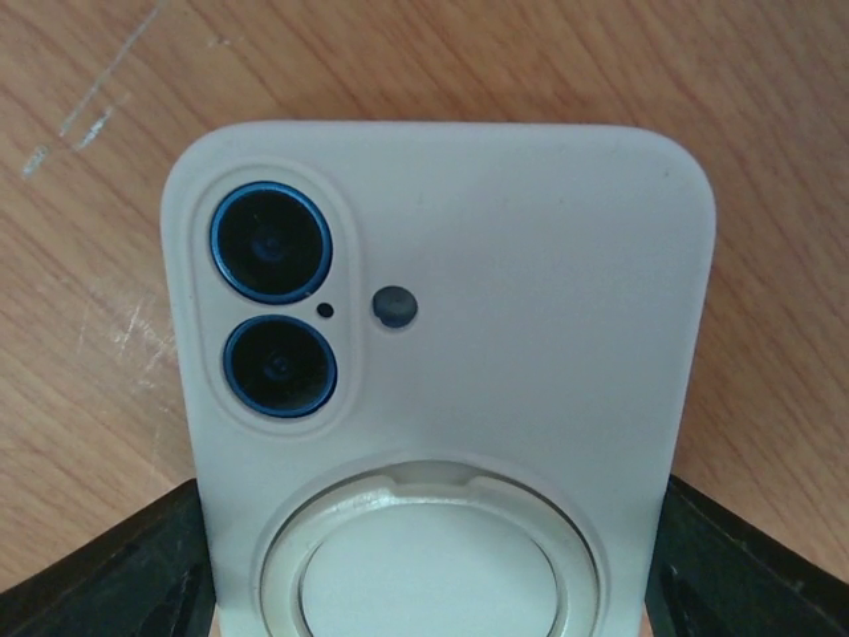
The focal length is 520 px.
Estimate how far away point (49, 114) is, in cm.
7.0
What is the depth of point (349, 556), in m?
0.08
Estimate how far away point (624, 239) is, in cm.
6.5
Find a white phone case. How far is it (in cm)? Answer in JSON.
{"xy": [438, 333], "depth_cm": 6.9}
